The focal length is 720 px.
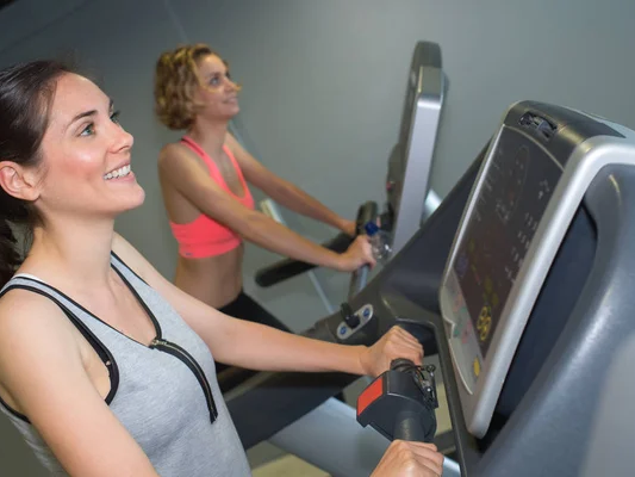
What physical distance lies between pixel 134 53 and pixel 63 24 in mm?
317

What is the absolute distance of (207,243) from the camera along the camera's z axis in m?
2.35

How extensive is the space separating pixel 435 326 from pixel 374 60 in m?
1.92

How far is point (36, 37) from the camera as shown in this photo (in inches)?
124

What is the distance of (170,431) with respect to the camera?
1095 mm

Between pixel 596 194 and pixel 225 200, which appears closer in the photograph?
pixel 596 194

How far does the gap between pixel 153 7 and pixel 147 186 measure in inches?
32.1

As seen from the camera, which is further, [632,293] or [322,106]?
[322,106]

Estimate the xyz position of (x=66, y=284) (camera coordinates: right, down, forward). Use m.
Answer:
(-0.38, 0.07, 1.08)

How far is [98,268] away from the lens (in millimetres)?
1142

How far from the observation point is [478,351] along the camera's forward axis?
94 cm

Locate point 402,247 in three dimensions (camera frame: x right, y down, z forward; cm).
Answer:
(19, 2, 161)

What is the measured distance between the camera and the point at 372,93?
10.1ft

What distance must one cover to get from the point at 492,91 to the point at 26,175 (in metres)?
2.08

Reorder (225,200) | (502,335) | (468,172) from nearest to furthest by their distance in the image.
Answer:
(502,335) → (468,172) → (225,200)

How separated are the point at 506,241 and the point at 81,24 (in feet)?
9.06

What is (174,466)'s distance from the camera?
113cm

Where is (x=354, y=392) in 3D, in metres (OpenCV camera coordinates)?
(0.17, 0.71, 3.33)

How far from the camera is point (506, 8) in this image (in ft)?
8.67

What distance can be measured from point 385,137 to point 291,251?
116 centimetres

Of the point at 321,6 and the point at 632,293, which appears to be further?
the point at 321,6

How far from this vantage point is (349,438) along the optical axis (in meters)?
1.73

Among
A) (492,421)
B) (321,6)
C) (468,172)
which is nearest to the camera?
(492,421)
